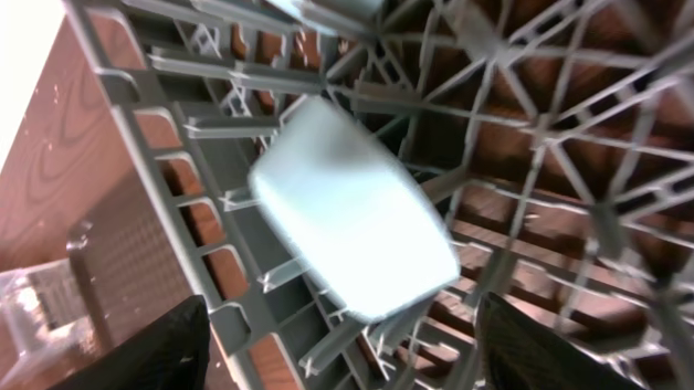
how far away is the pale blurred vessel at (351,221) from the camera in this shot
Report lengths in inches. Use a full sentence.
The pale blurred vessel at (351,221) sits 5.6 in from the camera.
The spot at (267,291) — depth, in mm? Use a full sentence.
From the lens, the spot at (267,291) is about 265 mm away.
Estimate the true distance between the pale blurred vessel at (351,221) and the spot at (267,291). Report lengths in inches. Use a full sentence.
The actual distance between the pale blurred vessel at (351,221) and the spot at (267,291) is close to 5.9 in.
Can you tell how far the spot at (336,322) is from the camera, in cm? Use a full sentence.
From the viewpoint of this photo, the spot at (336,322) is 28.9 cm away.
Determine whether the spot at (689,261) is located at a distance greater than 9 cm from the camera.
yep
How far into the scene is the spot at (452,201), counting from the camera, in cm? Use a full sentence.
In this image, the depth of the spot at (452,201) is roughly 22.8 cm.
